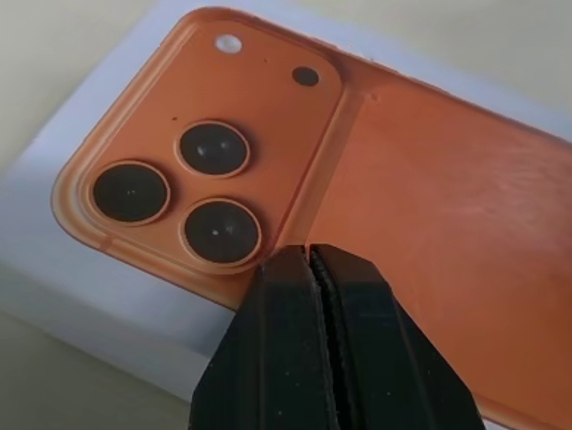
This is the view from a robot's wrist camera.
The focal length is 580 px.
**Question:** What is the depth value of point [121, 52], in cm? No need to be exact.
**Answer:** 13 cm or so.

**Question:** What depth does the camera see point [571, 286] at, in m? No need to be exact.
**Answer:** Around 0.11 m.

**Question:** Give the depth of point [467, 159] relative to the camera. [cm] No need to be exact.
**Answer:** The camera is 13 cm from point [467, 159].

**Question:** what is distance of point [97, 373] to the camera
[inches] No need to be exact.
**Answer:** It's about 5 in away.

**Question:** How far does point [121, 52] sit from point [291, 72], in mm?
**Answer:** That's roughly 39 mm.

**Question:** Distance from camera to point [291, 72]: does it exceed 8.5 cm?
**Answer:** yes

